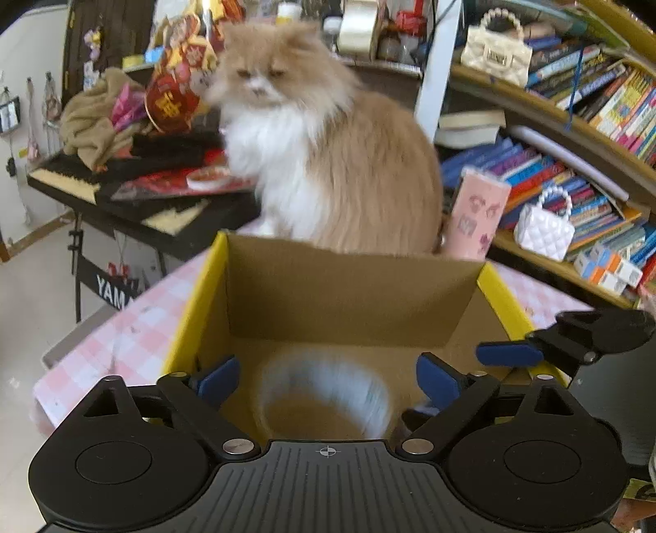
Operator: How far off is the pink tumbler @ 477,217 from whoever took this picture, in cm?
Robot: 41 cm
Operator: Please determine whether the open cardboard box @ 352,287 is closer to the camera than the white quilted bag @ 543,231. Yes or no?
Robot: Yes
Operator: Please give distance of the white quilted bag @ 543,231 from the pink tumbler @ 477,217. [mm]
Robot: 205 mm
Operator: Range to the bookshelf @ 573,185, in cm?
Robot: 46 cm
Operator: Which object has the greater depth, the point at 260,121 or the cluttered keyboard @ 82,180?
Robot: The cluttered keyboard @ 82,180
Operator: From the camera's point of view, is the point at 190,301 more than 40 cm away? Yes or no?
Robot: No
